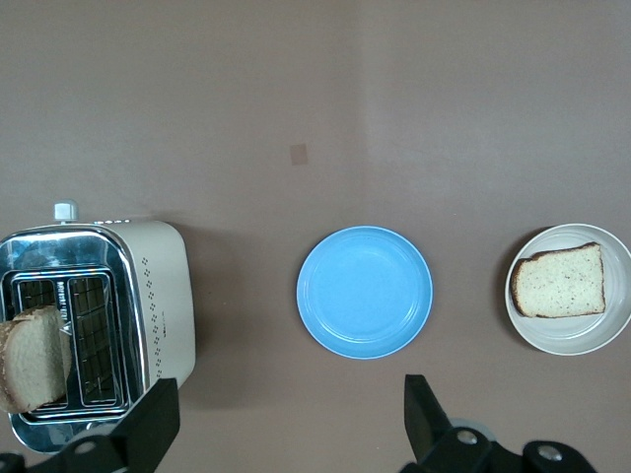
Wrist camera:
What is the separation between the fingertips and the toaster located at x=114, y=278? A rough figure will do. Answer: 31 centimetres.
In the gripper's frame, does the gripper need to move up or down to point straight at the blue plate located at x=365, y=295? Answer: Down.
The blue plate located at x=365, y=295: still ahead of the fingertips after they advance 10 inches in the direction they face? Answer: Yep.
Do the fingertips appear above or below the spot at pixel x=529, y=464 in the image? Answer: Above.
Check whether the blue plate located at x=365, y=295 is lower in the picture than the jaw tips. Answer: Nope.
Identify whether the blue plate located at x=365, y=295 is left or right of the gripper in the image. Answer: Right.
